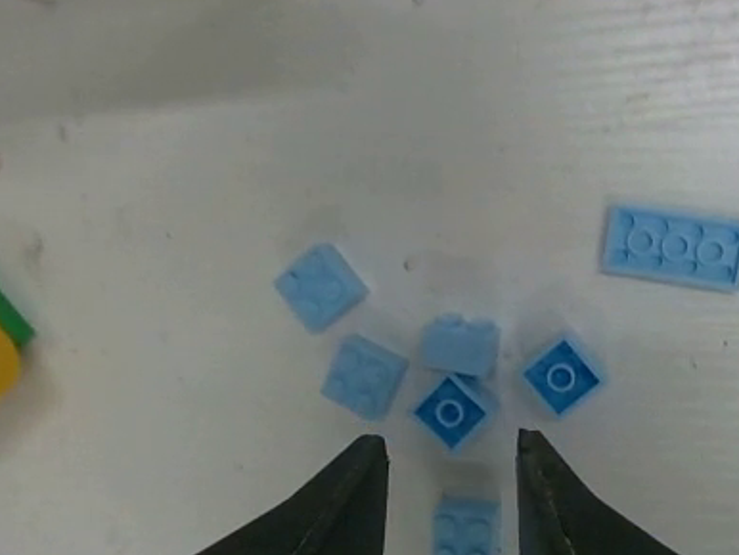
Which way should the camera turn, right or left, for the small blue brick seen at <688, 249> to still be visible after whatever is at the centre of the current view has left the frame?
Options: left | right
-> right
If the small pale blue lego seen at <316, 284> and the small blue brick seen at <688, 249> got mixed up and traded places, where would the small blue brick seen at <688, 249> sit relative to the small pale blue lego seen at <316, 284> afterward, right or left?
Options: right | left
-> left
